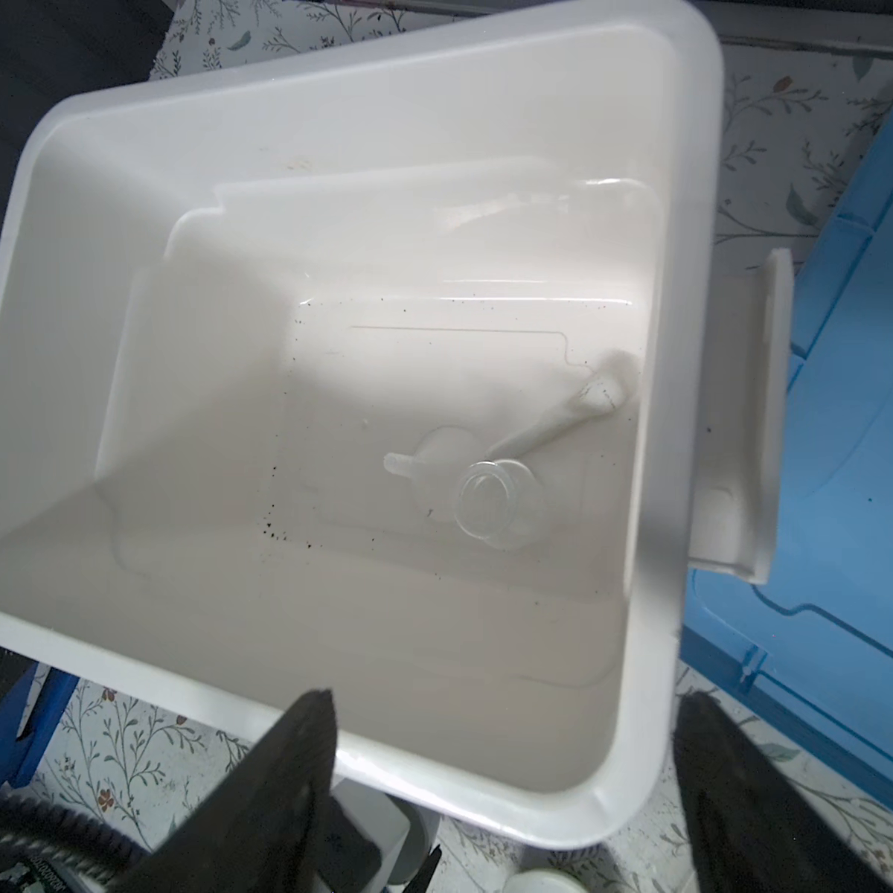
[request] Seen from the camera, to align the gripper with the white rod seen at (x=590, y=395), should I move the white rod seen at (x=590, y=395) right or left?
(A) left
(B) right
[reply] A
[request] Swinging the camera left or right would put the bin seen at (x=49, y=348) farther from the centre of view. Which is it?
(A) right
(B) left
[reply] A
